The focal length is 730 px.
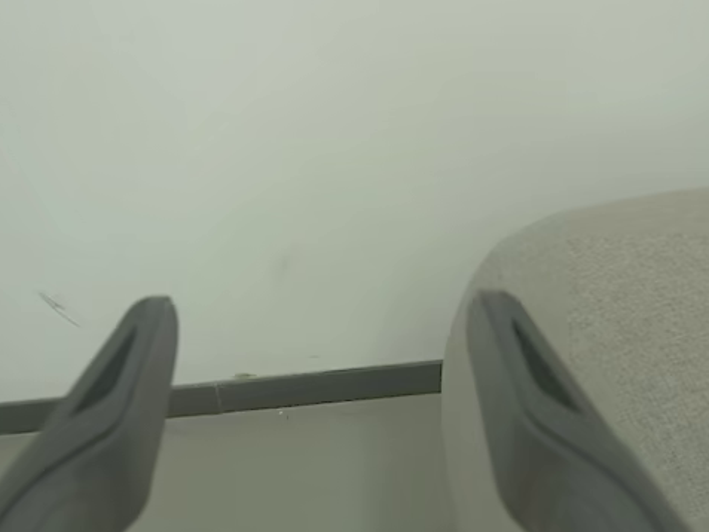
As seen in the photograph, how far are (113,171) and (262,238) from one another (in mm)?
171

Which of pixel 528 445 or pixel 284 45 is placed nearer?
pixel 528 445

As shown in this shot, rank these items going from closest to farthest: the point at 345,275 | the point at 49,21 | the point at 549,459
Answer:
the point at 549,459 → the point at 49,21 → the point at 345,275

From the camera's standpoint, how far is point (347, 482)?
2.638ft

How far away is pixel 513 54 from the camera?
2.368 feet

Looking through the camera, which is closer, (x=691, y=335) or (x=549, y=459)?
(x=549, y=459)

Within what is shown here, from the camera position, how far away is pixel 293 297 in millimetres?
843

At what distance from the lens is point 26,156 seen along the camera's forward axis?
2.483 feet

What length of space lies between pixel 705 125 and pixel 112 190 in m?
0.596

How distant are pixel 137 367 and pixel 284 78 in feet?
2.174

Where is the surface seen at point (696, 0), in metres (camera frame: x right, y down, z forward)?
(0.300, -0.231, 0.702)

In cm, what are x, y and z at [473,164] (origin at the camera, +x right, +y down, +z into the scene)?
(12.0, -10.1, 77.5)

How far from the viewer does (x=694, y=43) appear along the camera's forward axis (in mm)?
722

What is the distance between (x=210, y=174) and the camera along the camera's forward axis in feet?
2.533

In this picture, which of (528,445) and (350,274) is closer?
(528,445)

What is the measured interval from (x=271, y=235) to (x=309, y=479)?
0.908ft

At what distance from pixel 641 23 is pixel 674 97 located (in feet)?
0.267

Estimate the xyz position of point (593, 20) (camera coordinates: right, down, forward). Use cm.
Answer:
(21.4, -21.8, 70.9)

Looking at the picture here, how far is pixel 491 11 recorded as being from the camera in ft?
2.310

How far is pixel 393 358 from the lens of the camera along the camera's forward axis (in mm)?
888

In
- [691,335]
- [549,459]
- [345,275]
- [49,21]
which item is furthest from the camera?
[345,275]

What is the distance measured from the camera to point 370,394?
2.984ft

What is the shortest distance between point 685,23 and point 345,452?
1.784ft
